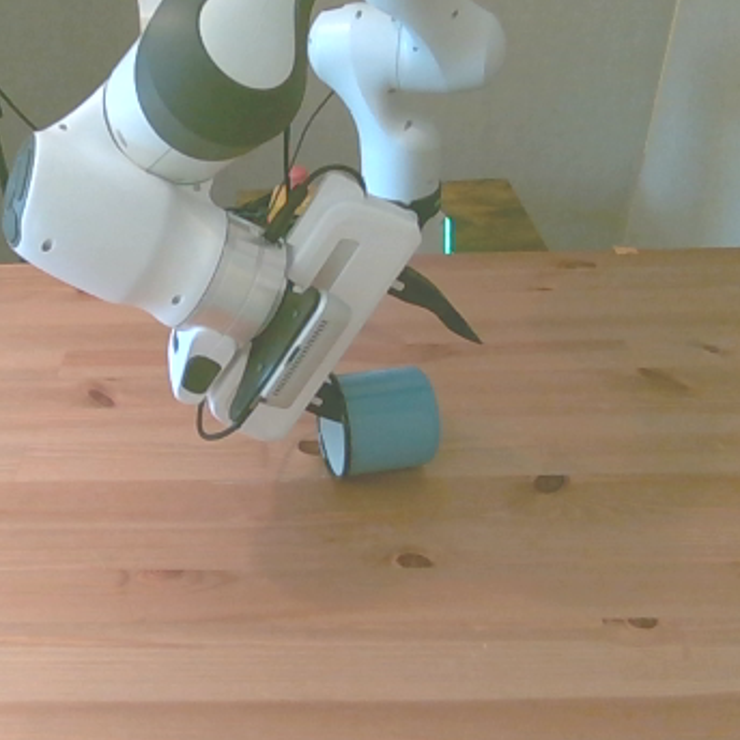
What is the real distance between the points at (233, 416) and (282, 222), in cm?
14.9
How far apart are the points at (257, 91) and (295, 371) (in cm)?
21.6
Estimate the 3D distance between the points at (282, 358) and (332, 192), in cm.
12.4
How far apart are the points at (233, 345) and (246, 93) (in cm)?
17.1
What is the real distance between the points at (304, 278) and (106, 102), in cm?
17.2
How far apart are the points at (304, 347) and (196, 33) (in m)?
0.232
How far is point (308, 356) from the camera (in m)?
0.596
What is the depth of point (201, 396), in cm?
58.1
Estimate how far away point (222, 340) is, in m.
0.551
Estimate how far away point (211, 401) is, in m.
0.592
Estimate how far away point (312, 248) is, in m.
0.552
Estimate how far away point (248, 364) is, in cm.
59.1
